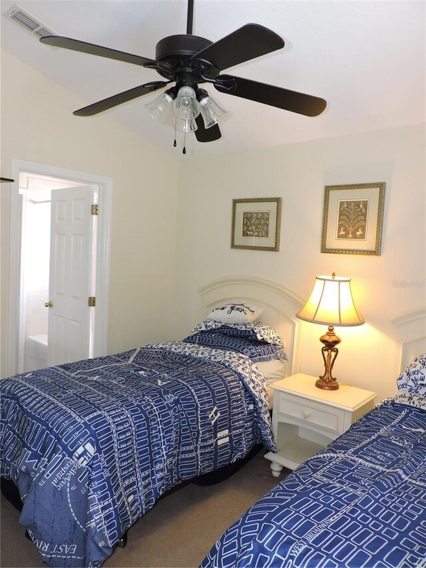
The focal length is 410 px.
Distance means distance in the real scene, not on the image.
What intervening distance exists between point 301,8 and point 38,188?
3.73m

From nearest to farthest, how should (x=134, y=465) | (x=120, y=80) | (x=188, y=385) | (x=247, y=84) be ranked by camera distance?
1. (x=247, y=84)
2. (x=134, y=465)
3. (x=188, y=385)
4. (x=120, y=80)

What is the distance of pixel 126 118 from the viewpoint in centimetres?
351

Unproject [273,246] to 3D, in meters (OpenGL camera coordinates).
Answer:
(0.49, 0.31, -3.39)

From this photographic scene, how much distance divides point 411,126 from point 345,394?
177cm

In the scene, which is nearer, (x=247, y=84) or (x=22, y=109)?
(x=247, y=84)

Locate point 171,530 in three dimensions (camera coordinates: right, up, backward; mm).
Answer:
(-222, -1316, -2207)

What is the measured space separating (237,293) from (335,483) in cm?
226

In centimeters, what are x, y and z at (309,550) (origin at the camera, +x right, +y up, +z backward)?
(27, -74, -115)

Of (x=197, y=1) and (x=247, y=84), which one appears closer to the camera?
(x=247, y=84)

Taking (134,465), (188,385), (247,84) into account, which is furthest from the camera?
(188,385)

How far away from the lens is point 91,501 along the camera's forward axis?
1.80m

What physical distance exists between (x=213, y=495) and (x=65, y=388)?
1.12 m

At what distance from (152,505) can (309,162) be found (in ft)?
8.29

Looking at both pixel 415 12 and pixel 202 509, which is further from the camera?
pixel 202 509

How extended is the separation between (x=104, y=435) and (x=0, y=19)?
2495 mm

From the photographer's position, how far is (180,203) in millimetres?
4129

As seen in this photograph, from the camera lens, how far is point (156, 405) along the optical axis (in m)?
2.16

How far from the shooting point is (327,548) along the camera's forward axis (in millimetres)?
1149

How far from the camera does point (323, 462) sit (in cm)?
162

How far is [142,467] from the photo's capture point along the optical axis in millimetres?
2025

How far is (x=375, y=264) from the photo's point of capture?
9.25 ft

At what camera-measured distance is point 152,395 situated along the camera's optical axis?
221 cm
